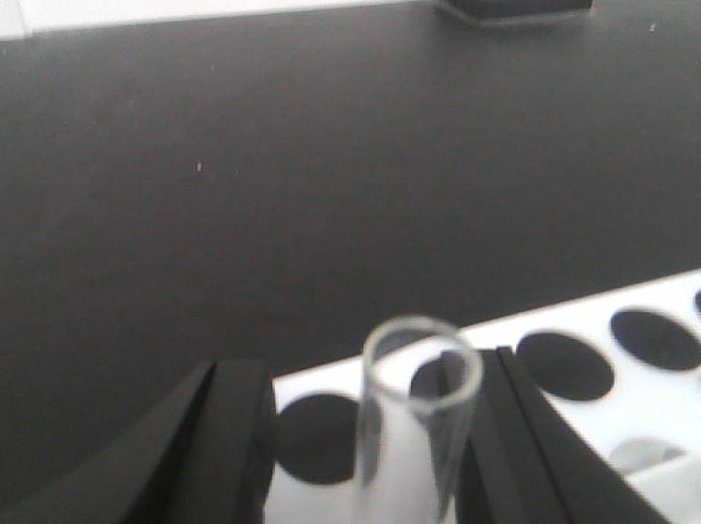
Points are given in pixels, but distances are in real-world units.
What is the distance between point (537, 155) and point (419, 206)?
110 millimetres

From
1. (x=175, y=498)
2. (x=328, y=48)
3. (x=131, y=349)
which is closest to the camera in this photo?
(x=175, y=498)

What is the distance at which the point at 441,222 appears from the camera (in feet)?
1.17

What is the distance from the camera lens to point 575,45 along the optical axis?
0.59m

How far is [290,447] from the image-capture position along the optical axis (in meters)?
0.15

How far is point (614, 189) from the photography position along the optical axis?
0.39 m

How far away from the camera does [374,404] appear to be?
83 millimetres

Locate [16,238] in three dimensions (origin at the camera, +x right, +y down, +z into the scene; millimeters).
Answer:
(-177, -12, 331)

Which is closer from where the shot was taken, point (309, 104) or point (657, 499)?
point (657, 499)

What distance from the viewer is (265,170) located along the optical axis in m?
0.39

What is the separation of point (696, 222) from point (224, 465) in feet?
1.19

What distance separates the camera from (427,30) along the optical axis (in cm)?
60.3

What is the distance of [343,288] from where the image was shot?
0.31m

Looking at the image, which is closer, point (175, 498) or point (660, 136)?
point (175, 498)

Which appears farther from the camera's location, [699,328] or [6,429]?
[6,429]

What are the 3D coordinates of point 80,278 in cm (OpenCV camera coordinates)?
(-13.4, 0.8, 30.9)

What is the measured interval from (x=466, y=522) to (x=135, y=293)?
24.5 centimetres

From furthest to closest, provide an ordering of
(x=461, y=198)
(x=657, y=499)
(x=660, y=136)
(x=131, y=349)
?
(x=660, y=136) > (x=461, y=198) > (x=131, y=349) > (x=657, y=499)

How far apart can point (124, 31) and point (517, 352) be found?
527 mm

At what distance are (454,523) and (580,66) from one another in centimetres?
53.3

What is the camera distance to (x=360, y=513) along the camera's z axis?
3.89 inches

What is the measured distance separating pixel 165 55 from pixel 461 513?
51.3 centimetres

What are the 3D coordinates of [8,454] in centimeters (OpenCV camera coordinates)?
(-12.7, 7.2, 23.4)
